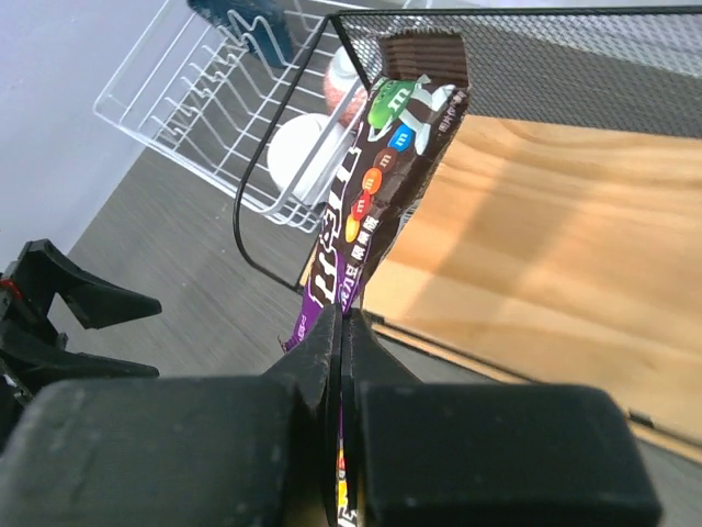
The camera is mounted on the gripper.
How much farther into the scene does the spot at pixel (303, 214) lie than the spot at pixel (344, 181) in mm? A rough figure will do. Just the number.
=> 371
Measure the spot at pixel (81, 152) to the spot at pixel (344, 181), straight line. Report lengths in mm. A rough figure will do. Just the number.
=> 731
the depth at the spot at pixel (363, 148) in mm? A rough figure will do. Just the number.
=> 139
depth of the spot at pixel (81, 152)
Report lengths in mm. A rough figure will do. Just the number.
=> 702
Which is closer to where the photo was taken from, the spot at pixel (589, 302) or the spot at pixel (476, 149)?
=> spot at pixel (589, 302)
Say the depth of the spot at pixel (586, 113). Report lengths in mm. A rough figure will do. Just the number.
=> 251
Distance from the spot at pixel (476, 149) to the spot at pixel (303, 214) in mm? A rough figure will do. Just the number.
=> 272
